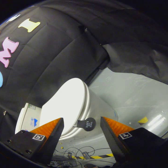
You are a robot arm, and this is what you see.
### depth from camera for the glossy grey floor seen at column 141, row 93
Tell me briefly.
Close to 47.7 centimeters.

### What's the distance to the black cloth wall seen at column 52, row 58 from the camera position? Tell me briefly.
65.0 centimeters or so.

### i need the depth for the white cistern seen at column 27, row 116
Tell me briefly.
Somewhere near 37.6 centimeters.

